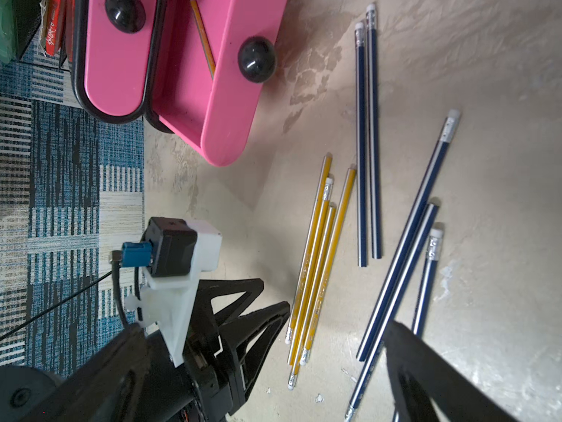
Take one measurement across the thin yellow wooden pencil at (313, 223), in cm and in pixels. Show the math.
Physical size ≈ 19.6 cm
Edge pixels: (288, 343), (329, 153)
Apparent size = √((329 - 288)² + (343 - 153)²) = 194 px
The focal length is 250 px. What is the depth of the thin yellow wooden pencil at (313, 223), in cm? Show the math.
Depth = focal length × physical size / apparent size = 250 × 19.6 / 194 = 25.3 cm
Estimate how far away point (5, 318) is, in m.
0.577
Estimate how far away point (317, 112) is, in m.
0.251
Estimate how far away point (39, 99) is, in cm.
64.1
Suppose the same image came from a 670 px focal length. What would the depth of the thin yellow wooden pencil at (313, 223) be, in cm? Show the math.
Depth = focal length × physical size / apparent size = 670 × 19.6 / 194 = 67.7 cm
